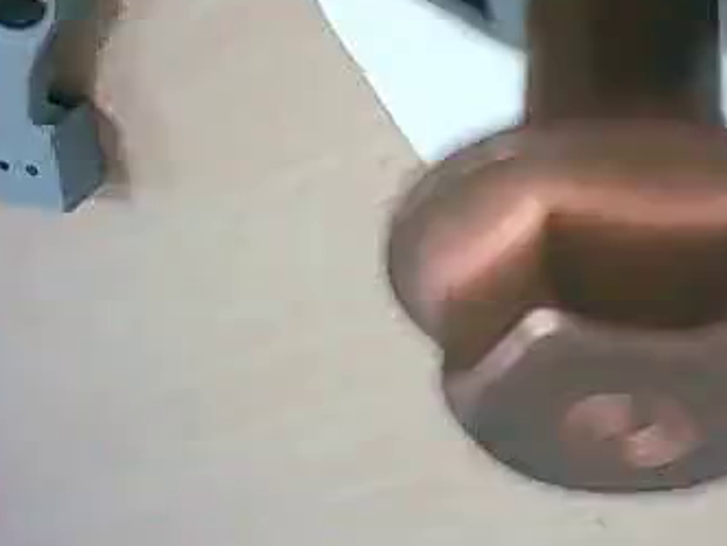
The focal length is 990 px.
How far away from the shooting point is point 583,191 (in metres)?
0.07

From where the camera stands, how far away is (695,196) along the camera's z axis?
0.214 ft

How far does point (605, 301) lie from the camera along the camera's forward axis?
0.205 feet

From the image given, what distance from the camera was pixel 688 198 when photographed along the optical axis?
2.57 inches

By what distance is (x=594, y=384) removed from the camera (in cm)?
6.6

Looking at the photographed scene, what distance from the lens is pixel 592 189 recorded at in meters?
0.07

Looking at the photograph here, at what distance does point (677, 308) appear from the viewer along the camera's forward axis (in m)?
0.06

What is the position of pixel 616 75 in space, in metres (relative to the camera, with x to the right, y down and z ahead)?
(0.018, -0.014, 0.069)

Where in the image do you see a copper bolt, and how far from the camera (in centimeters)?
(622, 255), 6.4 centimeters

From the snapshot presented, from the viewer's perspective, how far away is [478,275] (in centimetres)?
6.9
